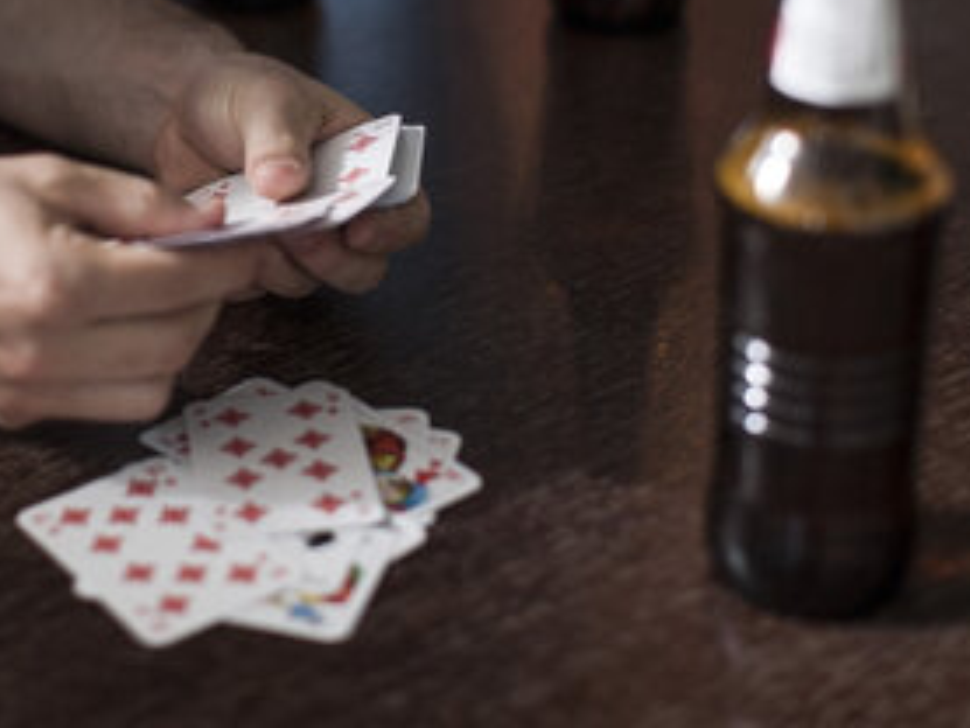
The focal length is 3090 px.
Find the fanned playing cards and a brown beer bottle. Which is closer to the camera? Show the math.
Fanned playing cards: pixel (257, 512), depth: about 96.0 cm
Brown beer bottle: pixel (828, 274), depth: about 85.0 cm
Comparison: 85.0 < 96.0
Answer: brown beer bottle
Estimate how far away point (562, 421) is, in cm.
100.2
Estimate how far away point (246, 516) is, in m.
0.959
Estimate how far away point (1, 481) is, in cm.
98.2
